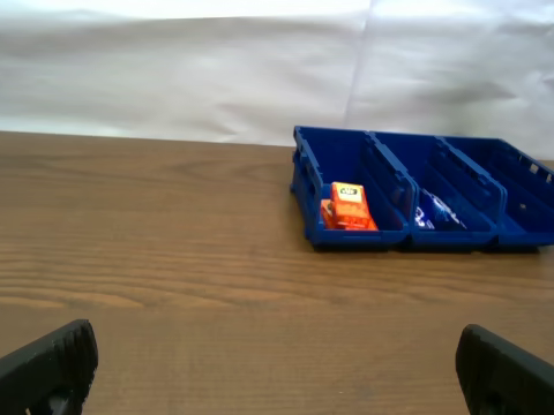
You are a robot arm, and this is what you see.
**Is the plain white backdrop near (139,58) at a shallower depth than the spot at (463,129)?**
Yes.

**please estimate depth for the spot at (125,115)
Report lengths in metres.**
Approximately 0.573 m.

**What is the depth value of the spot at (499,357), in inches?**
Approximately 3.0 in.

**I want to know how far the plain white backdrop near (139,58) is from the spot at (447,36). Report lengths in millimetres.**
Approximately 452 mm.

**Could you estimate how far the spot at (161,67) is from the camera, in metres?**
Approximately 0.540 m.

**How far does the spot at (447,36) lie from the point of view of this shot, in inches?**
Approximately 21.9 in.

